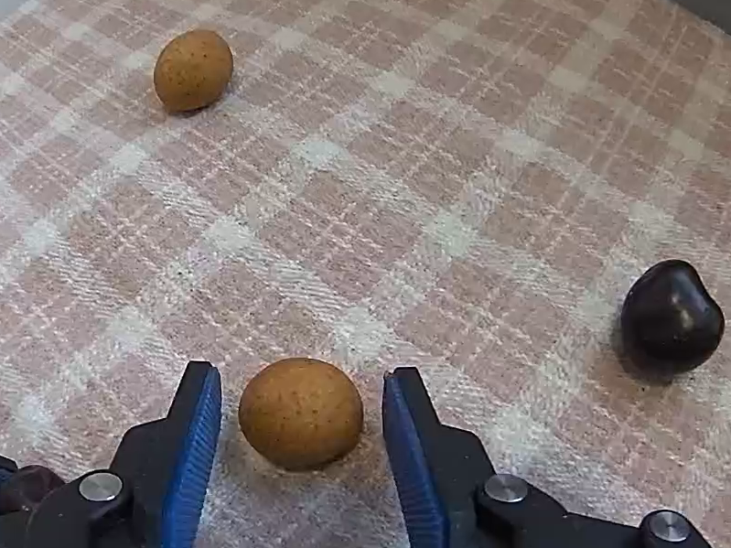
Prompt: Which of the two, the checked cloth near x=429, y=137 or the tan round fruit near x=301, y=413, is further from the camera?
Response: the checked cloth

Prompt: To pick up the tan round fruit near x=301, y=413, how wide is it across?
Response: 1.1 inches

